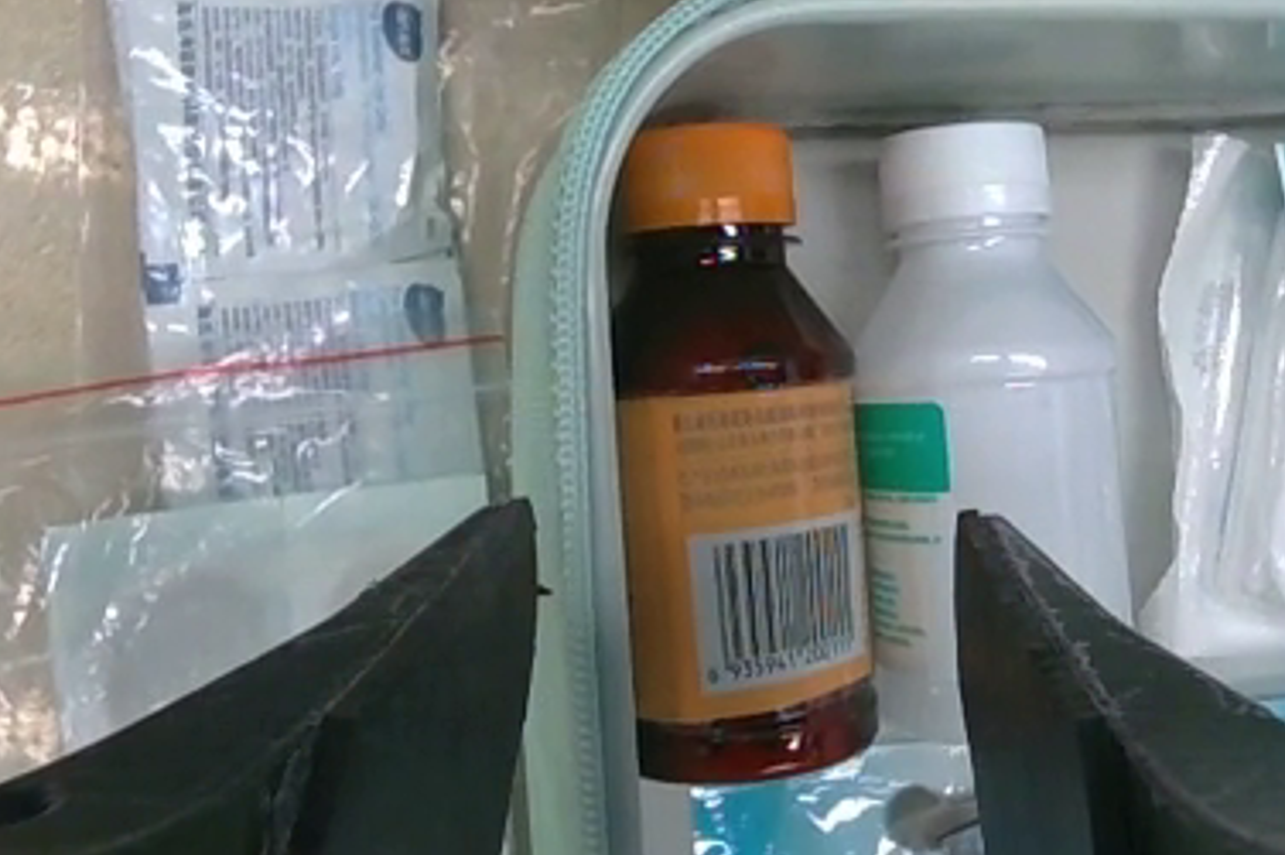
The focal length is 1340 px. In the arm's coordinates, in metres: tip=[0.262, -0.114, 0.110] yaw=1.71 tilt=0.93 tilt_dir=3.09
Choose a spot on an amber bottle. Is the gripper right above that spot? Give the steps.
Amber bottle: at (736, 374)
Going straight down, the gripper lands at: (671, 508)
Error right in the image ≈ 0.010 m
Error up in the image ≈ 0.020 m
Image right, in the arm's axes = (cos(yaw), sin(yaw)) = (cos(1.71), sin(1.71)) = (-0.139, 0.990)
Image up, in the arm's axes = (-sin(yaw), cos(yaw)) = (-0.990, -0.139)
Move = error right · image right + error up · image up = 0.010 · (-0.139, 0.990) + 0.020 · (-0.990, -0.139) = (-0.021, 0.007) m
New position = tip + move = (0.262, -0.114) + (-0.021, 0.007) = (0.241, -0.107) m
Length of the move = √((-0.021)² + 0.007²) = 0.022 m
Lined up (within 0.02 m)? 0.022 ≥ 0.02, so no
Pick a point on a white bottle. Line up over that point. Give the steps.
White bottle: at (985, 360)
Going straight down, the gripper lands at: (671, 508)
Error right in the image ≈ 0.050 m
Error up in the image ≈ 0.022 m
Image right, in the arm's axes = (cos(yaw), sin(yaw)) = (cos(1.71), sin(1.71)) = (-0.139, 0.990)
Image up, in the arm's axes = (-sin(yaw), cos(yaw)) = (-0.990, -0.139)
Move = error right · image right + error up · image up = 0.050 · (-0.139, 0.990) + 0.022 · (-0.990, -0.139) = (-0.029, 0.046) m
New position = tip + move = (0.262, -0.114) + (-0.029, 0.046) = (0.233, -0.068) m
Length of the move = √((-0.029)² + 0.046²) = 0.054 m
Lined up already (within 0.02 m)? 0.054 ≥ 0.02, so no
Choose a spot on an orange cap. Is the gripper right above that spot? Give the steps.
Orange cap: at (692, 172)
Going straight down, the gripper lands at: (671, 508)
Error right in the image ≈ 0.004 m
Error up in the image ≈ 0.051 m
Image right, in the arm's axes = (cos(yaw), sin(yaw)) = (cos(1.71), sin(1.71)) = (-0.139, 0.990)
Image up, in the arm's axes = (-sin(yaw), cos(yaw)) = (-0.990, -0.139)
Move = error right · image right + error up · image up = 0.004 · (-0.139, 0.990) + 0.051 · (-0.990, -0.139) = (-0.051, -0.003) m
New position = tip + move = (0.262, -0.114) + (-0.051, -0.003) = (0.211, -0.117) m
Length of the move = √((-0.051)² + (-0.003)²) = 0.051 m
Lined up (within 0.02 m)? 0.051 ≥ 0.02, so no
